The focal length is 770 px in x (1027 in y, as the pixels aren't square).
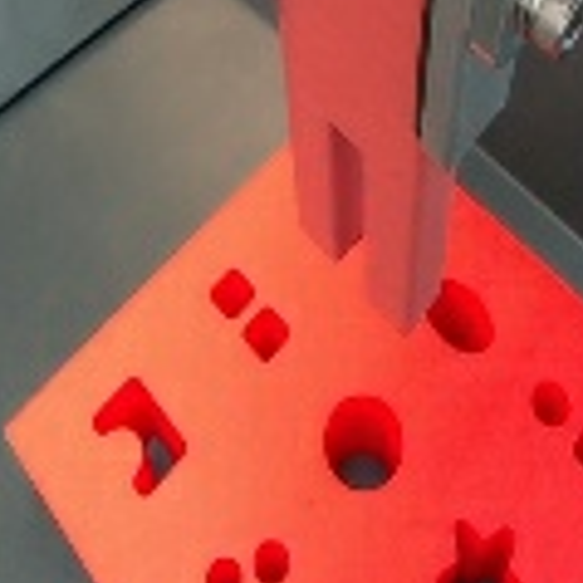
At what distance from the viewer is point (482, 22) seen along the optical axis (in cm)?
10.9

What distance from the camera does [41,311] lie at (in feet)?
1.459

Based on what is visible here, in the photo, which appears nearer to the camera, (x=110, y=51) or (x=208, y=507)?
(x=208, y=507)

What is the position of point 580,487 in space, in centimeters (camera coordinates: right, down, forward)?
(12.5, 6.3, 33.3)

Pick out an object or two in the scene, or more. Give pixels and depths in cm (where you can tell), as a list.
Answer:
- peg (360, 105): 14.7 cm
- big red block (374, 467)

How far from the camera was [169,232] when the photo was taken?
46.2 cm

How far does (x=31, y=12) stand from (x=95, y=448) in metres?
0.270

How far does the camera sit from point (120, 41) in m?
0.536

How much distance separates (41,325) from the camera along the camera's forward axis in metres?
0.440

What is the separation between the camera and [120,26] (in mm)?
542

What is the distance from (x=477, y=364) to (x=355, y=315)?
60 millimetres

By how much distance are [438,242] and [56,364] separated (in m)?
0.306

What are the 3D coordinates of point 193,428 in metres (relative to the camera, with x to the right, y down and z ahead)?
(-0.044, 0.046, 0.354)

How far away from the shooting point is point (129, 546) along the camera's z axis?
334 mm

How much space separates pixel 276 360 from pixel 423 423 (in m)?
0.072

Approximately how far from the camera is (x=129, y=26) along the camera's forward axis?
1.775 feet

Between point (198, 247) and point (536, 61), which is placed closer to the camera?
point (198, 247)

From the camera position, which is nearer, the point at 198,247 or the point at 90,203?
the point at 198,247
